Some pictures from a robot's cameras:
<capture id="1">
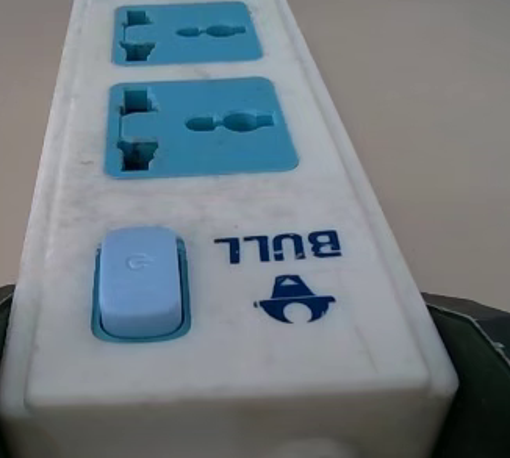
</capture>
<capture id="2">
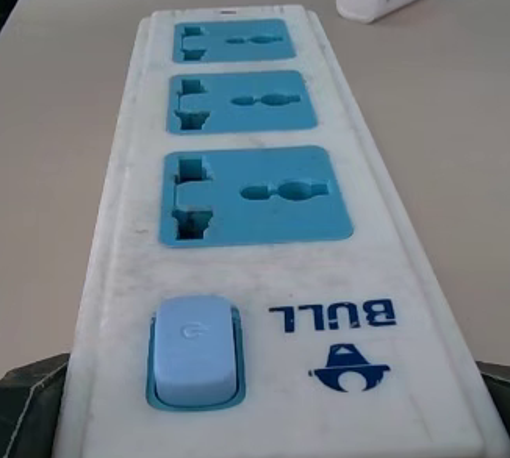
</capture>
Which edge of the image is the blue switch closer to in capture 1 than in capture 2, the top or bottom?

Top.

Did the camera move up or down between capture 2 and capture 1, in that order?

Down.

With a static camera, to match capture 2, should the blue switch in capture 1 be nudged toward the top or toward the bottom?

Toward the bottom.

